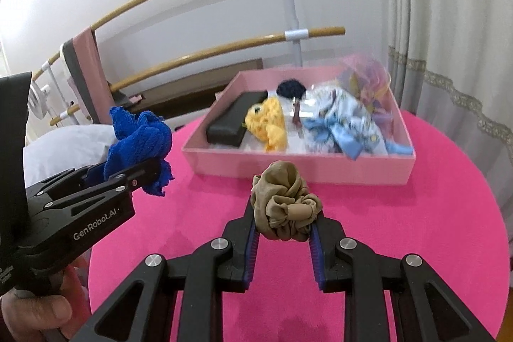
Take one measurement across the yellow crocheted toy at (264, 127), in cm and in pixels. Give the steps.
True size ≈ 5.0 cm
Edges: (249, 132), (284, 121)
Apparent size = √((284 − 249)² + (132 − 121)²) = 37 px
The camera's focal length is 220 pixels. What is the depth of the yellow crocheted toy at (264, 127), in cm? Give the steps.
Depth = focal length × true size ÷ apparent size = 220 × 5.0 ÷ 37 = 29.7 cm
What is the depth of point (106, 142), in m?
0.508
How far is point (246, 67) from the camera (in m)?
1.357
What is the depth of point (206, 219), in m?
0.237
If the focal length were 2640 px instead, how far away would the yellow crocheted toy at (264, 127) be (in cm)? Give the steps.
Depth = focal length × true size ÷ apparent size = 2640 × 5.0 ÷ 37 = 356.8 cm
